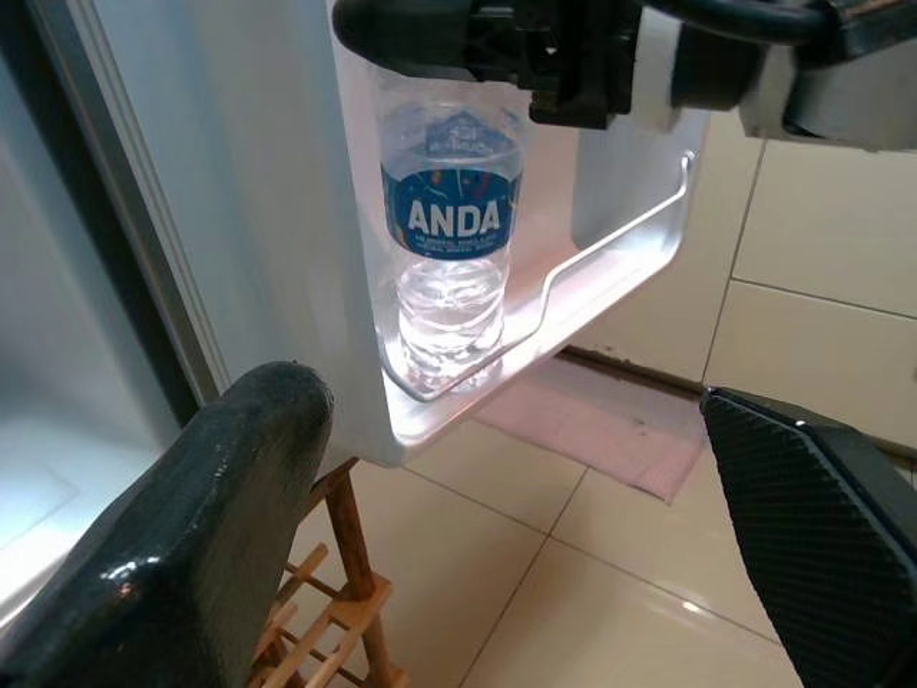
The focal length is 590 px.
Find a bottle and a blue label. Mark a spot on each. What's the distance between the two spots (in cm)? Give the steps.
Bottle: pixel (450, 144), depth ≈ 24.1 cm
Blue label: pixel (453, 214), depth ≈ 25.9 cm
Difference across the image ≈ 2.5 cm
Depth difference = 25.9 - 24.1 = 1.8 cm
Total distance = √(difference across the image² + depth difference²) = √(2.5² + 1.8²) = 3.1 cm
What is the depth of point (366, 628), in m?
0.527
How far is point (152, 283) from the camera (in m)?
0.255
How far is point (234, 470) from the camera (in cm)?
6.5
